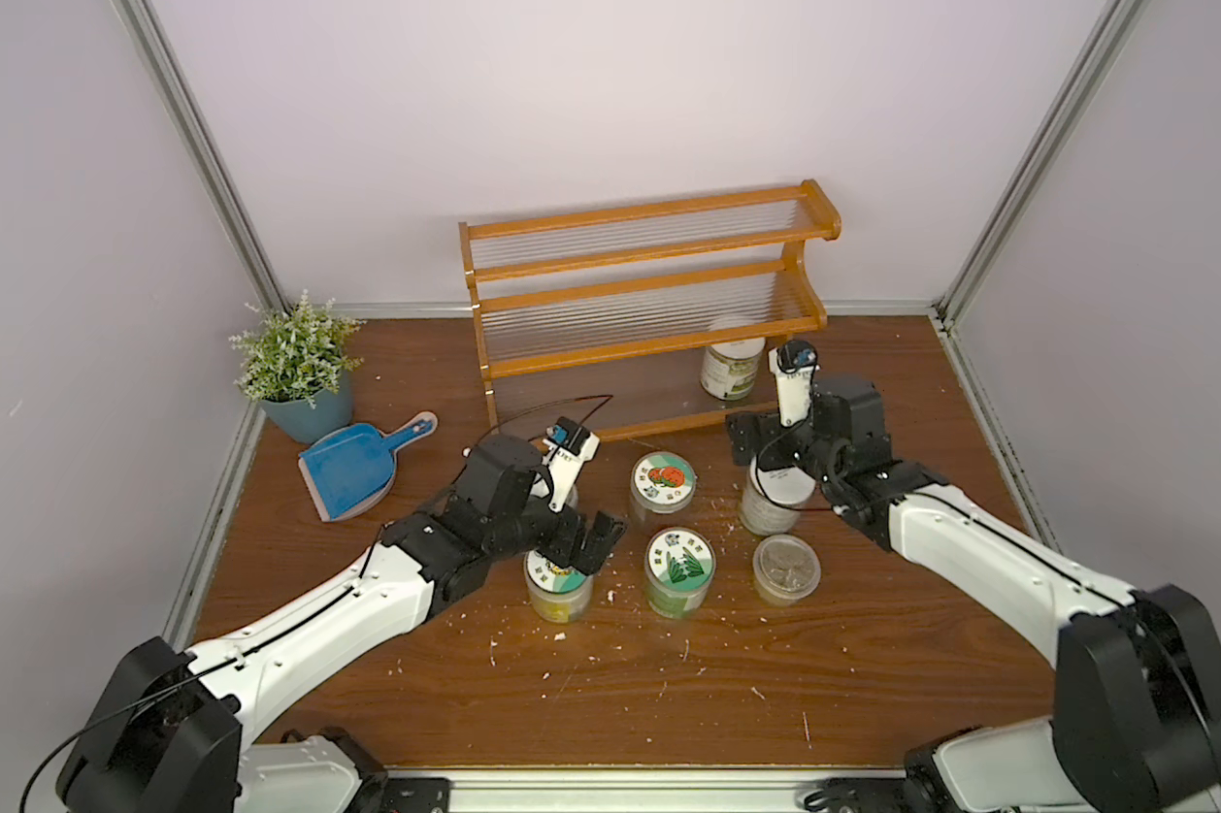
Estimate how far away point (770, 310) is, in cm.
113.6
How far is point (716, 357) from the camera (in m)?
1.034
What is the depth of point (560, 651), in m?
0.864
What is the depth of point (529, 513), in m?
0.710
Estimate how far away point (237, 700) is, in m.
0.435
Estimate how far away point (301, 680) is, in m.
0.483
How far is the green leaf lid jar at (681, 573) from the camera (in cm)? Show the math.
True span: about 11.2 cm
Endpoints: (681, 527), (681, 619)
Apparent span = 619 - 527 = 92 px
Focal length: about 700 px
Depth = focal length * true span / apparent span = 700 * 11.2 / 92 = 85.2 cm
